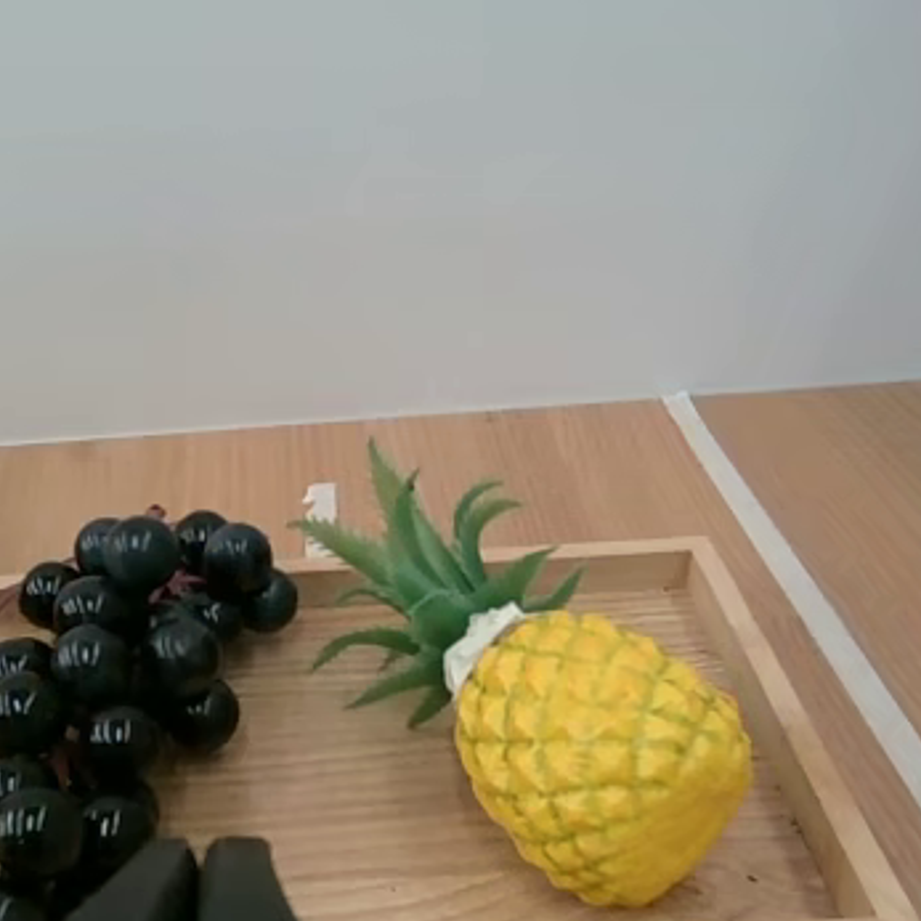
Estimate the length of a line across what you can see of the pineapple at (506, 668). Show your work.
Actual size ≈ 12.0 cm
Edges: (363, 536), (704, 851)
Apparent size = √((704 − 363)² + (851 − 536)²) = 464 px
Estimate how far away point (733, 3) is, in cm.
38.3
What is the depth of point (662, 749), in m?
0.21
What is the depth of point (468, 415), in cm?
47.7
